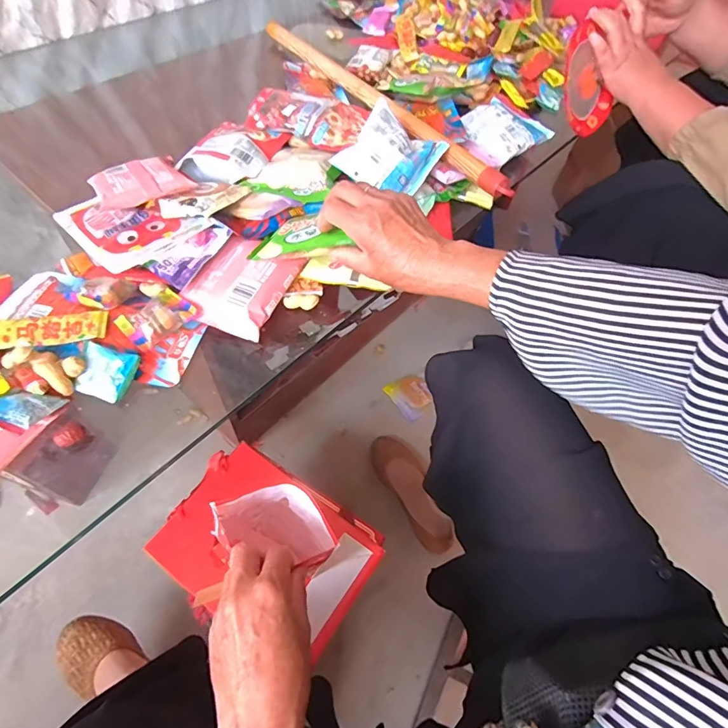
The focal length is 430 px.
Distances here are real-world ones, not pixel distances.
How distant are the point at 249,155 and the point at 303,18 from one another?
0.772 m

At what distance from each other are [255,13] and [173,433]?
37.71 inches

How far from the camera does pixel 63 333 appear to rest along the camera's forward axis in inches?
16.39

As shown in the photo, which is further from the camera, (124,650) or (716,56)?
(716,56)

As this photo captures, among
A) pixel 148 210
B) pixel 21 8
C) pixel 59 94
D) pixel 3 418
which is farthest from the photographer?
pixel 59 94

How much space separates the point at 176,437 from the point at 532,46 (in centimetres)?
104.2

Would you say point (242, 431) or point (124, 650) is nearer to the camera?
point (124, 650)

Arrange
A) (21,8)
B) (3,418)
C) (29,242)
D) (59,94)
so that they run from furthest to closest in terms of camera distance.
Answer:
(29,242)
(59,94)
(21,8)
(3,418)

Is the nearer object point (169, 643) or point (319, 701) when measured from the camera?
point (319, 701)

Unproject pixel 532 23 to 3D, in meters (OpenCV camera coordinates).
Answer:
(0.333, -0.673, 0.857)

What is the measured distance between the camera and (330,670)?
679mm

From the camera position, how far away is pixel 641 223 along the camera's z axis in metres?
0.614

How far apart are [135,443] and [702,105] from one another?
108.6 centimetres

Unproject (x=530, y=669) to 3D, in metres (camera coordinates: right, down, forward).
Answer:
(0.127, 0.233, 0.331)

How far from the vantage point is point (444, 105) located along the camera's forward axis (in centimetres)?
71.0

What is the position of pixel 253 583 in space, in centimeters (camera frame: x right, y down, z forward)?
(-8.0, 16.0, 31.7)

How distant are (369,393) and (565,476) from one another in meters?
0.612

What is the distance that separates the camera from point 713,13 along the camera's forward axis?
0.683 meters

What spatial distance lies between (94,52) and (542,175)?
115.9 cm

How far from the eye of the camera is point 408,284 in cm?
39.4

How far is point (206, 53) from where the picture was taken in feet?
3.105

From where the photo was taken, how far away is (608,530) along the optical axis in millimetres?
385

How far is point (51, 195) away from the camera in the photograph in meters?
0.898
